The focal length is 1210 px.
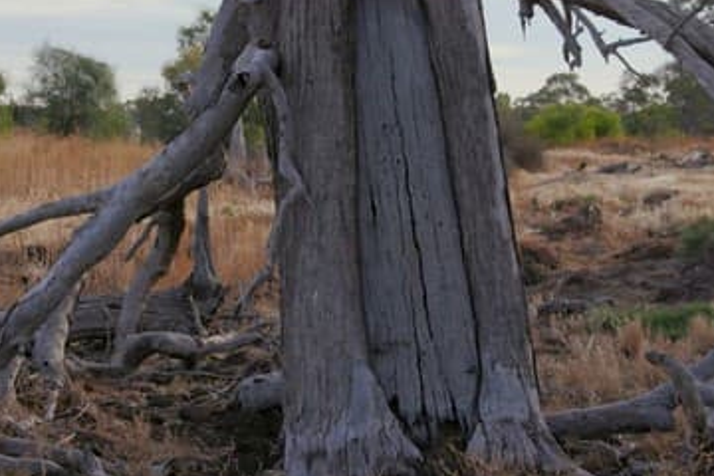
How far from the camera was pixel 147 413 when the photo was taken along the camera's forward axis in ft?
21.1

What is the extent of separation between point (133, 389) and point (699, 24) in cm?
383

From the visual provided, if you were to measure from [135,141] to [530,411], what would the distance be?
64.1ft

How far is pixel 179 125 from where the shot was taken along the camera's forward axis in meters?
29.7

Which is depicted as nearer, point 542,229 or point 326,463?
point 326,463

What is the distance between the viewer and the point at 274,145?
541 cm

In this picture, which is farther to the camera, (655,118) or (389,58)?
(655,118)

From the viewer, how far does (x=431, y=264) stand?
16.8ft

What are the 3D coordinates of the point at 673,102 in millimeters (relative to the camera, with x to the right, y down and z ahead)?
(12523, -5415, 49006)

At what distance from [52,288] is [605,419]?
263 cm

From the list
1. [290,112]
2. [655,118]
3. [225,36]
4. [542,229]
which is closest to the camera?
[290,112]

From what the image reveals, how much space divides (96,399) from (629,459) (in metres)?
2.86

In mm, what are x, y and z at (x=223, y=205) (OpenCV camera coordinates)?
(-1925, -469, 17336)

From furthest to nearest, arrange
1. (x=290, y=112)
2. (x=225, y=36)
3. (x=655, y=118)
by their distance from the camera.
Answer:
(x=655, y=118)
(x=225, y=36)
(x=290, y=112)

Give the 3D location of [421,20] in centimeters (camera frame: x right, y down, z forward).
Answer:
(27, -92, 512)

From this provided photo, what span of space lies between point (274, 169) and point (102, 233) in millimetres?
814

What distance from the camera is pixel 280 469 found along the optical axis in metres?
5.37

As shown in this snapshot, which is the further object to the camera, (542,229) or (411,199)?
(542,229)

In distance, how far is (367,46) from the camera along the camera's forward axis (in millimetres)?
5145

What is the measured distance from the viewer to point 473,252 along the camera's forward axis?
507 centimetres

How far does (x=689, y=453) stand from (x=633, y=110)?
5133 cm

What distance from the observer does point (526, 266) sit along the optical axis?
41.5 feet

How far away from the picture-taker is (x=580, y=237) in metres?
15.8
